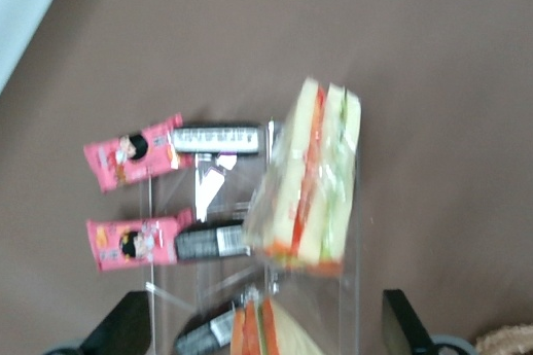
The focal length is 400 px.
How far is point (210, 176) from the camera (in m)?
0.48
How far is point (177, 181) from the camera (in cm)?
48.6
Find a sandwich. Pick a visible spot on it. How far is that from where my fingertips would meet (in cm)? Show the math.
Where the fingertips would meet: pixel (269, 294), depth ≈ 15.5 cm
Sandwich: pixel (297, 218), depth ≈ 23.1 cm
Ahead = object depth - fingertip depth = 23.1 - 15.5 = 7.6 cm
Right of the fingertips ≈ 1.2 cm
Down from the fingertips ≈ -1.8 cm
Straight-line distance = sqrt(ahead^2 + right^2 + down^2) = sqrt(7.6^2 + 1.2^2 + (-1.8)^2) = 7.9 cm
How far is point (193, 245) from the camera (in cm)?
34.4
